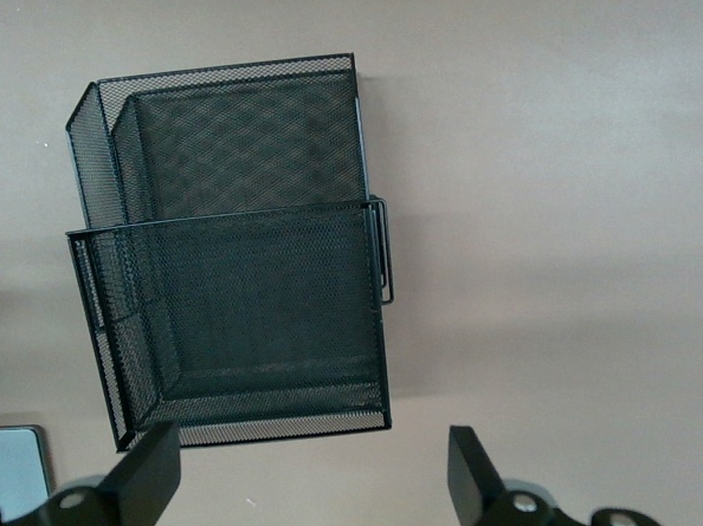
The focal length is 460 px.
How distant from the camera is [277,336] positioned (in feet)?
1.75

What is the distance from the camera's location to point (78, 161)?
38.4cm

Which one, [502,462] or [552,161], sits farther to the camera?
[502,462]

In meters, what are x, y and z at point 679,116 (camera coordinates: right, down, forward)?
(0.357, -0.159, 0.498)

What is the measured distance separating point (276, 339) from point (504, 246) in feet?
0.93

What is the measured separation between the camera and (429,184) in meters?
0.51

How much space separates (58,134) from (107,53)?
0.339ft

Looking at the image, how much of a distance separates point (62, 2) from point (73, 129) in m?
0.20

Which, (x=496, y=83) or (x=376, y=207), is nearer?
(x=376, y=207)

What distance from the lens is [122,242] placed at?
16.80 inches

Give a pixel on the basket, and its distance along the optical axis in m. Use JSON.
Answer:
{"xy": [240, 292], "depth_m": 0.522}

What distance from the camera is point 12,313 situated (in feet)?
1.76

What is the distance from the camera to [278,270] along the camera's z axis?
0.52m

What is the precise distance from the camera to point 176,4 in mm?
479

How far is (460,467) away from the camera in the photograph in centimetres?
13.0

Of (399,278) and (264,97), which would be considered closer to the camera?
(264,97)

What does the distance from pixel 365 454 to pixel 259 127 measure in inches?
16.18

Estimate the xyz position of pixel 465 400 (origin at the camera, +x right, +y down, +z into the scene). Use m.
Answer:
(0.139, 0.167, 0.555)
